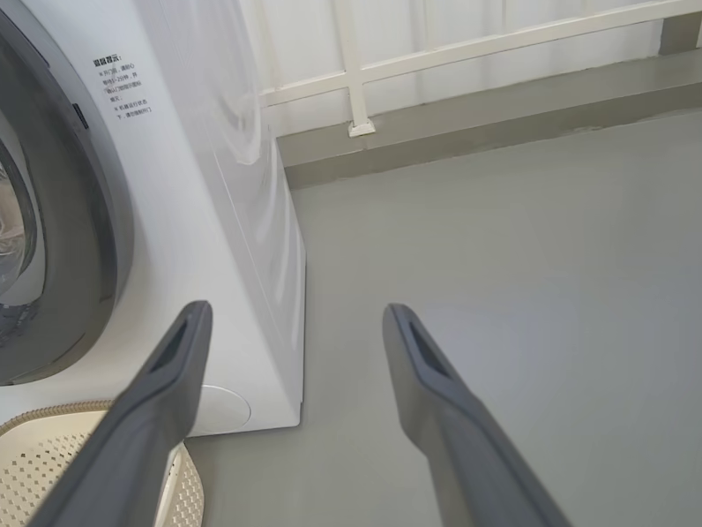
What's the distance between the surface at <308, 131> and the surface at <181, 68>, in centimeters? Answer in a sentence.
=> In the real scene, the surface at <308, 131> and the surface at <181, 68> are separated by 87.0 cm, point to point.
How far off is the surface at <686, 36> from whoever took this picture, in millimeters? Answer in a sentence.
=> The depth of the surface at <686, 36> is 1166 mm.
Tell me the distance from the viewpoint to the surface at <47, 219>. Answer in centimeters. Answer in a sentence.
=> Relative to the camera, the surface at <47, 219> sits at a depth of 30.3 cm.
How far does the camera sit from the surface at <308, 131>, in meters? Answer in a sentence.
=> From the lens, the surface at <308, 131> is about 1.173 m away.
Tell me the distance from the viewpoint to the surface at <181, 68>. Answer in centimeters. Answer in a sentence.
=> The range from the camera to the surface at <181, 68> is 32.7 cm.
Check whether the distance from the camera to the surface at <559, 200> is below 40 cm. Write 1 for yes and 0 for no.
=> 0
